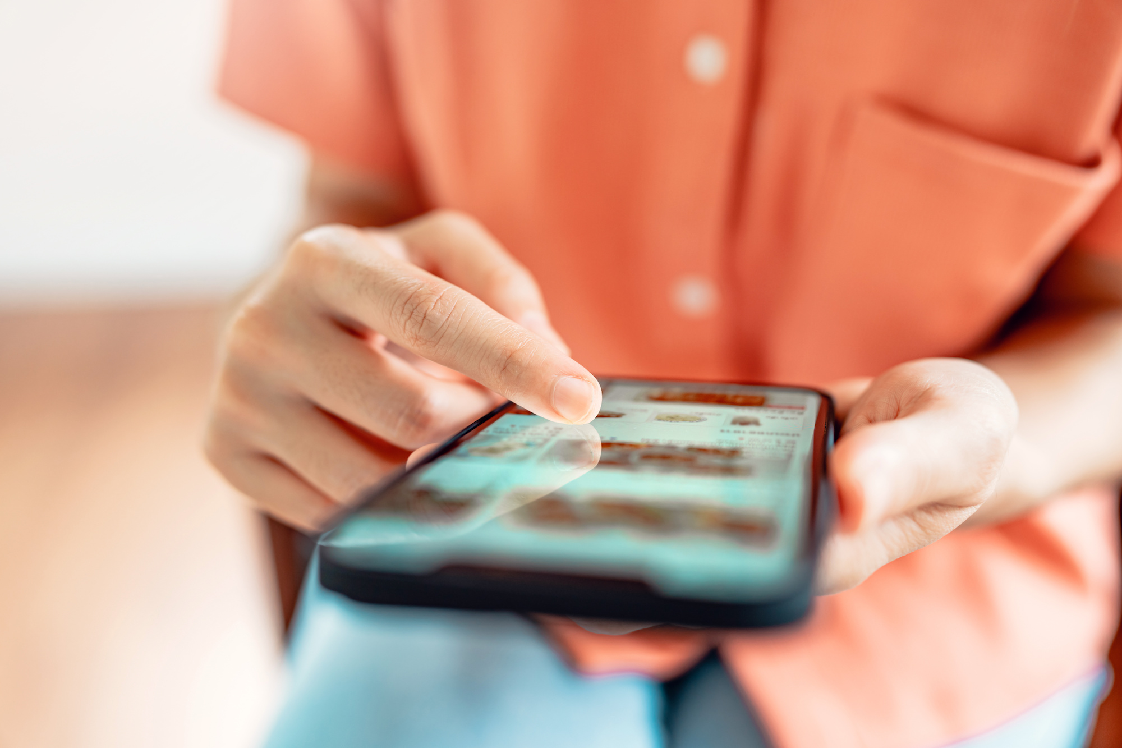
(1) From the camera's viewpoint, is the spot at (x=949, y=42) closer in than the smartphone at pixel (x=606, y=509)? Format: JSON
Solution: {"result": false}
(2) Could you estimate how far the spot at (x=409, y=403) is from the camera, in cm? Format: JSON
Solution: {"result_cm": 22.4}
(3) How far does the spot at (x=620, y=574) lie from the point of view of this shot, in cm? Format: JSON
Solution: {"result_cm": 15.3}
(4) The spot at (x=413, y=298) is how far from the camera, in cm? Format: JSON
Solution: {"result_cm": 20.6}
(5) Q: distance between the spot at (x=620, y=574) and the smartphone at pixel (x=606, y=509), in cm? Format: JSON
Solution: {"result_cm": 2.0}
